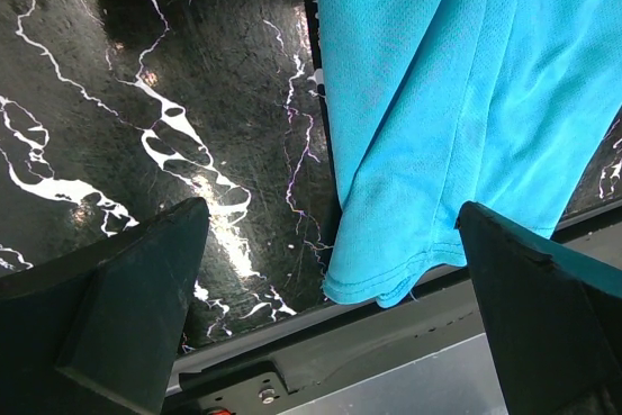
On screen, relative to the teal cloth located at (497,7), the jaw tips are lower.
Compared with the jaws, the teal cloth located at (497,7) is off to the right.
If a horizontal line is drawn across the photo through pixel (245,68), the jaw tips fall below it.
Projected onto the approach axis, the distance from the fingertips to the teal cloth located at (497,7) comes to 8 cm.
